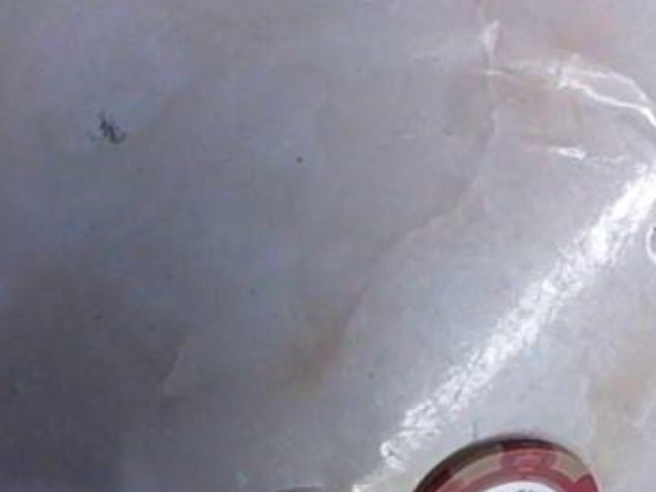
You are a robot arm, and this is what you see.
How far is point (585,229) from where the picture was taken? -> 10.6 cm
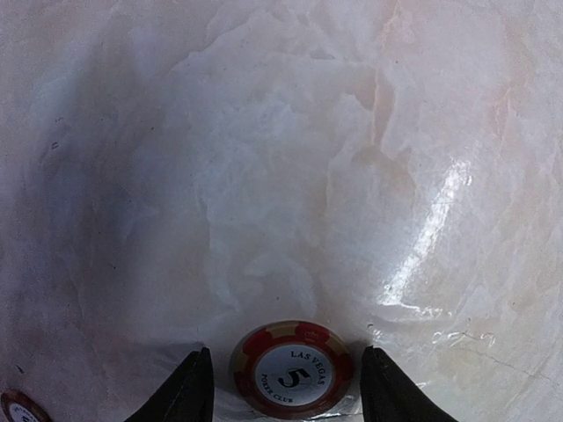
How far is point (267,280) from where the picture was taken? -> 9.4 cm
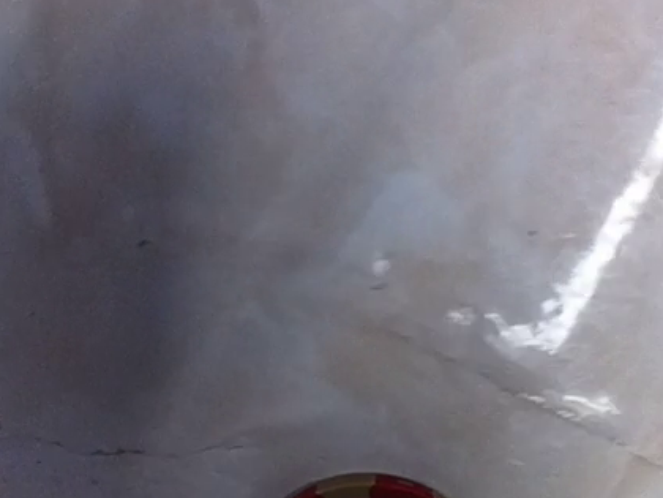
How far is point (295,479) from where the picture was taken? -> 9.1 cm
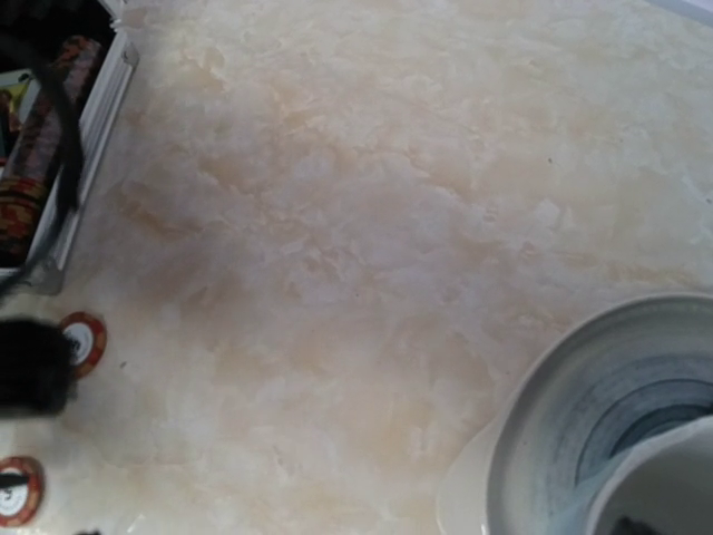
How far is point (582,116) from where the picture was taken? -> 32.6 cm
